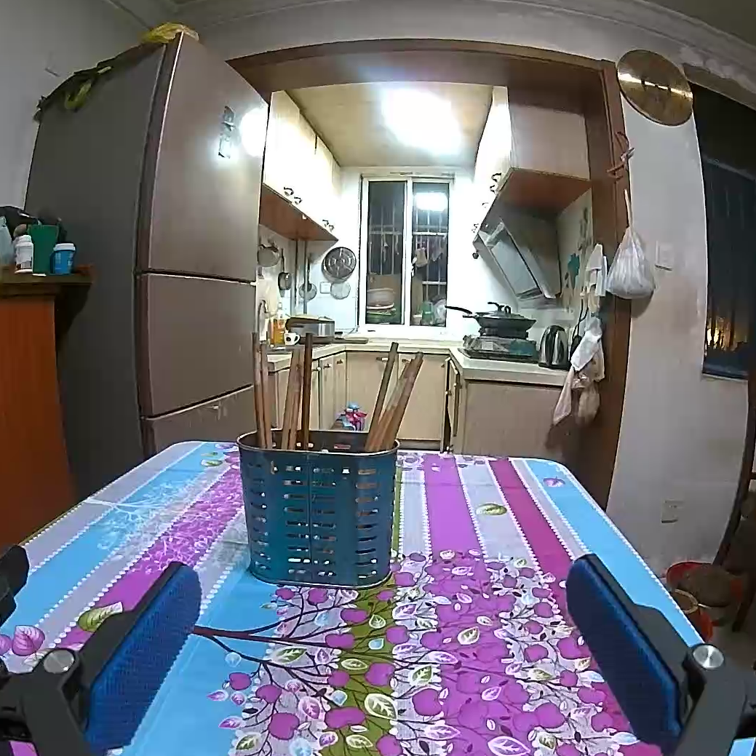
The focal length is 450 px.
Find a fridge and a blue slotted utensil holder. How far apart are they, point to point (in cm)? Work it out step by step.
Fridge: at (148, 173), depth ≈ 82.1 cm
Blue slotted utensil holder: at (318, 511), depth ≈ 40.5 cm
Offset across the image ≈ 87.5 cm
Depth offset = 82.1 - 40.5 = 41.6 cm
Distance = √(offset across the image² + depth offset²) = √(87.5² + 41.6²) = 96.9 cm
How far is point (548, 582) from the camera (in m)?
0.436
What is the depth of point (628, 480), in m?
1.543
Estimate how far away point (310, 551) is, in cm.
41.7
